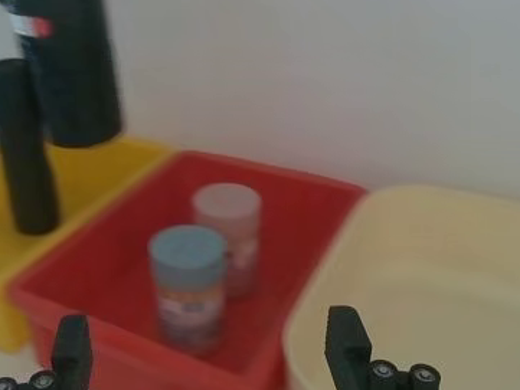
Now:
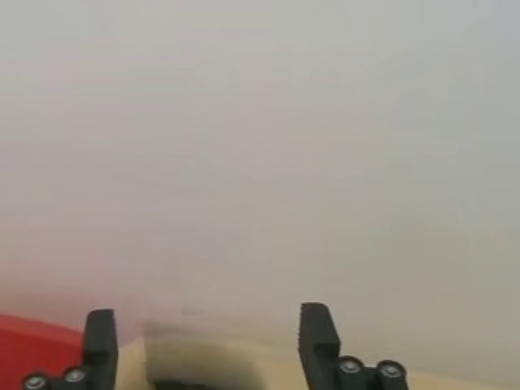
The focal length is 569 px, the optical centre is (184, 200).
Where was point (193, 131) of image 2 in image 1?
[400, 9]
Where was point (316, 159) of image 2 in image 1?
[503, 35]
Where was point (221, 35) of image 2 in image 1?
out of view
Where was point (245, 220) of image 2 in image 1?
[425, 86]
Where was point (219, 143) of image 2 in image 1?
[421, 20]
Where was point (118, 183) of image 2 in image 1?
[316, 52]
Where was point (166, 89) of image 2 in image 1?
out of view
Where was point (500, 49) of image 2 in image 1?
out of view
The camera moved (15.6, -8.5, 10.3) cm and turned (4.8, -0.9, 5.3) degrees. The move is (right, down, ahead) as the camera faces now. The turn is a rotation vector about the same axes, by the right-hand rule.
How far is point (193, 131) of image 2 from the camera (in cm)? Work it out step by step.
Match in image 1: (400, 9)
Lens distortion: small
With the camera's turn undone = (400, 9) rotated by (-4.8, 0.9, -5.3) degrees = (389, 41)
Shift in x = 389 - 193 = 196 px
Pixels from centre = 389 - 184 = 205 px
Depth = (focal length · move right - pixels from centre · move ahead) / shift = (569 · 15.6 - 205 · 10.3) / 196 = (8876.4 - 2111.5) / 196 = 6764.9 / 196 = 34.5 cm
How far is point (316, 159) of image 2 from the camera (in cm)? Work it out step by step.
Match in image 1: (503, 35)
Lens distortion: small
With the camera's turn undone = (503, 35) rotated by (-4.8, 0.9, -5.3) degrees = (493, 56)
Shift in x = 493 - 316 = 177 px
Pixels from centre = 493 - 184 = 309 px
Depth = (focal length · move right - pixels from centre · move ahead) / shift = (569 · 15.6 - 309 · 10.3) / 177 = (8876.4 - 3182.7) / 177 = 5693.7 / 177 = 32.2 cm
